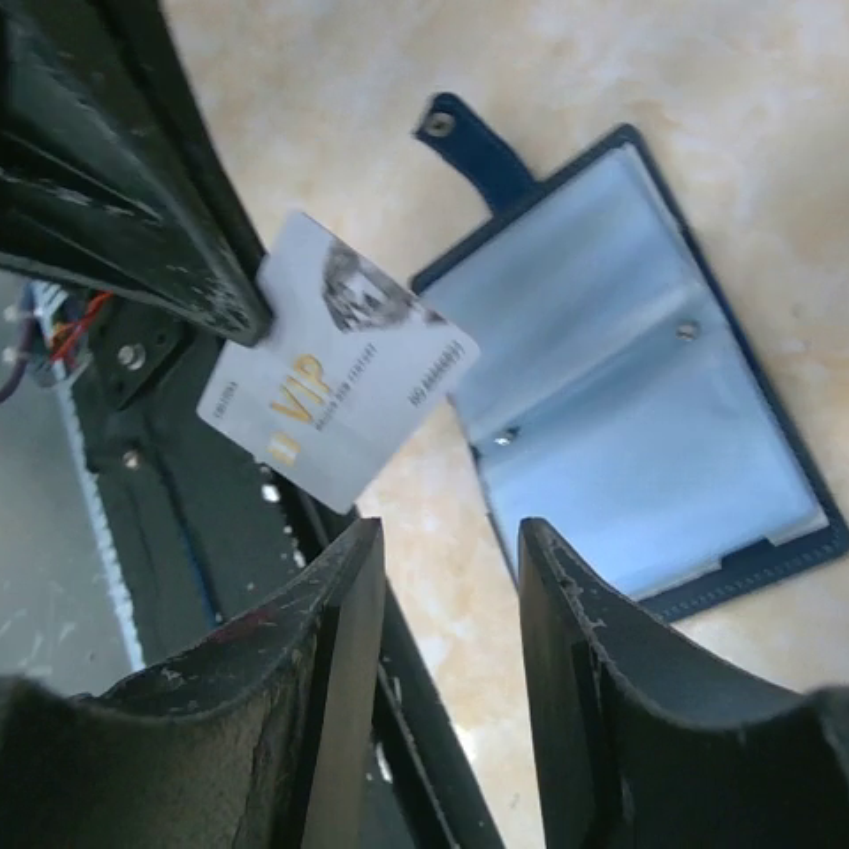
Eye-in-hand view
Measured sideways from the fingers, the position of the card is 35 mm to the left.
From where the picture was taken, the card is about 202 mm away.
